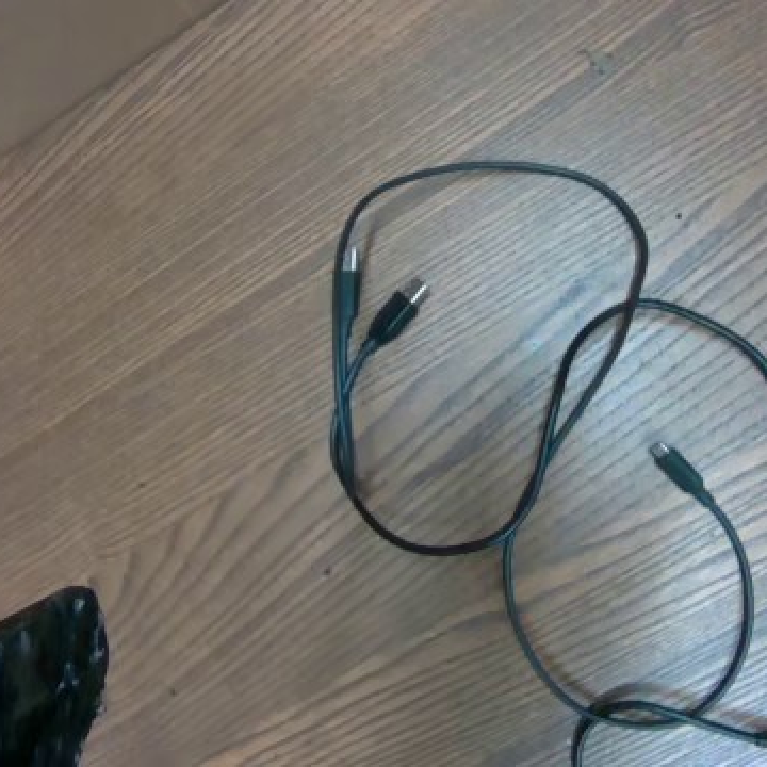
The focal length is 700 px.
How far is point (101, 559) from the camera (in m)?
0.40
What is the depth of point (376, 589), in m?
0.38
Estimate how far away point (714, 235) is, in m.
0.36
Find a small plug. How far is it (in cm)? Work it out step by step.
Location: (397, 312)
Opposite edges: (373, 340), (423, 282)
Size in pixels = √((423 - 373)² + (340 - 282)²) = 77 px
Real size ≈ 4.2 cm
Distance = focal length × real size / size in pixels = 700 × 4.2 / 77 = 38.2 cm
